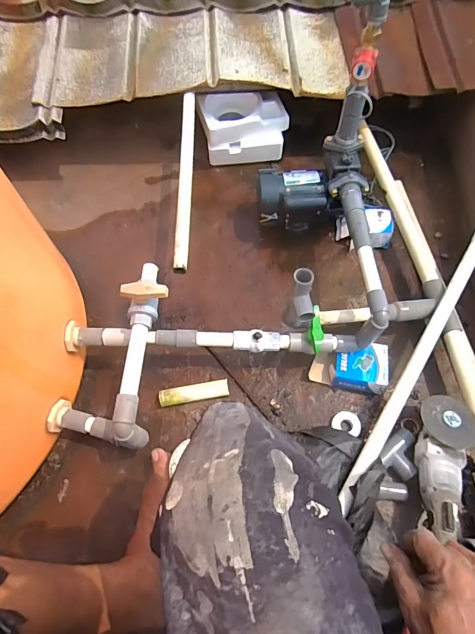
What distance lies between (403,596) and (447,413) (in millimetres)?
364

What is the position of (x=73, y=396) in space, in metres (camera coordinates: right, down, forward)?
(-0.313, 0.151, 0.736)

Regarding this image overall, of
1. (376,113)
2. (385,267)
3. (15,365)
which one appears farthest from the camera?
(376,113)

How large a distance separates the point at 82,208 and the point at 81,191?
0.056 meters

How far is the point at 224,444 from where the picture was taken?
0.270 m

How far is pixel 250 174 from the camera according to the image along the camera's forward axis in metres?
1.041

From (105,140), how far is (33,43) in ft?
0.917

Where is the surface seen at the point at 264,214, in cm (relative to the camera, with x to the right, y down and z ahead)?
(5.7, -21.8, 82.2)

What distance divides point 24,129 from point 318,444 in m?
0.968

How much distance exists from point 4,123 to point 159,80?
1.255 feet

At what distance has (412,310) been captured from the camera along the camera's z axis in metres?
0.761

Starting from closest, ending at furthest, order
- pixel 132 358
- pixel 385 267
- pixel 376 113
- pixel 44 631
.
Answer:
pixel 44 631, pixel 132 358, pixel 385 267, pixel 376 113

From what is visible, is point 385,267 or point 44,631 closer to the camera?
point 44,631

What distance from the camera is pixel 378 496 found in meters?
0.663

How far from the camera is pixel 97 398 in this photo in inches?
31.11

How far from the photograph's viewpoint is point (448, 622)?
1.149 feet

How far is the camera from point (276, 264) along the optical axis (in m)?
0.914

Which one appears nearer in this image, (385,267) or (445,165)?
(385,267)

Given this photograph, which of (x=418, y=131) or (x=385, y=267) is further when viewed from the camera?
(x=418, y=131)

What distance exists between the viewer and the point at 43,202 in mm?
1016

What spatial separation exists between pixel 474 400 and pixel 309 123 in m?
0.868

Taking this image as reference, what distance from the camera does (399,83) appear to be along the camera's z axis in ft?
3.103

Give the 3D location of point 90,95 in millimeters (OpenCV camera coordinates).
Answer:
(-356, -537, 937)
